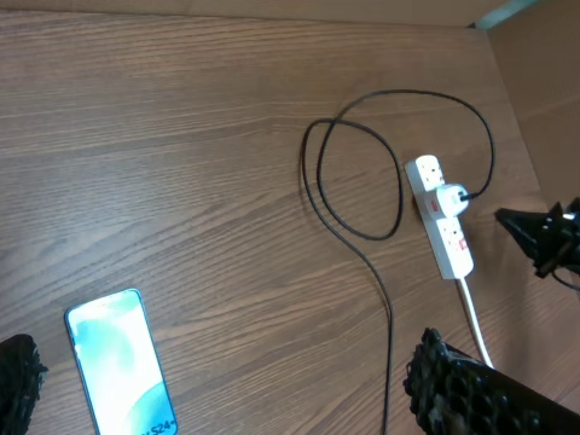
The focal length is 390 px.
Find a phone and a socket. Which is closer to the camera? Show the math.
Phone: pixel (127, 393), depth: about 39.2 cm
Socket: pixel (422, 169), depth: about 64.1 cm
Compare the depths: 39.2 < 64.1
Answer: phone
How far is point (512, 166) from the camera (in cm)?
82.9
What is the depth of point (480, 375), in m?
0.075
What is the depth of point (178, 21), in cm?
51.5
